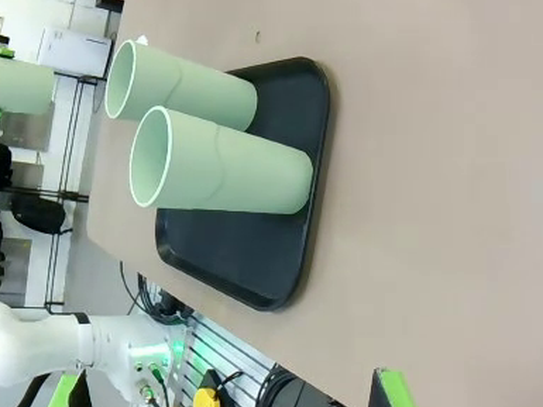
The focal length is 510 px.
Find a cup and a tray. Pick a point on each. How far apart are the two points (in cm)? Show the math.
Cup: pixel (192, 162), depth ≈ 40.4 cm
Tray: pixel (248, 257), depth ≈ 56.7 cm
Offset across the image ≈ 9.8 cm
Depth offset = 56.7 - 40.4 = 16.3 cm
Distance = √(offset across the image² + depth offset²) = √(9.8² + 16.3²) = 19.0 cm
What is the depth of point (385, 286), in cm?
39.8
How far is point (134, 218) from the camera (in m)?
0.879
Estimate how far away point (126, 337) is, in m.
0.968
